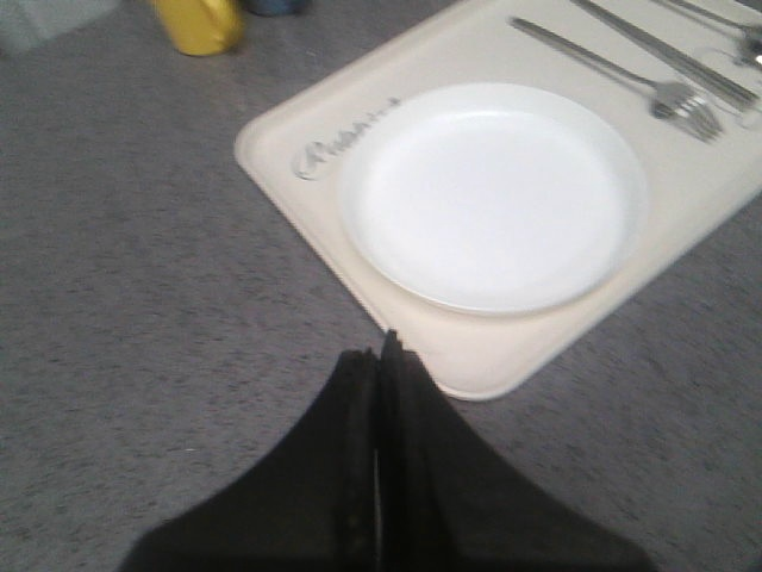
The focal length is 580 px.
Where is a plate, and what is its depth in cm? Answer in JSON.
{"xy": [493, 197], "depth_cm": 38.0}
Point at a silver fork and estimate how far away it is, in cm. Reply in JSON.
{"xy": [675, 101], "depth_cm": 40.9}
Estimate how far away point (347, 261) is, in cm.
36.3
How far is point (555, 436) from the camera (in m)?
0.289
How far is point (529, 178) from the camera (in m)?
0.385
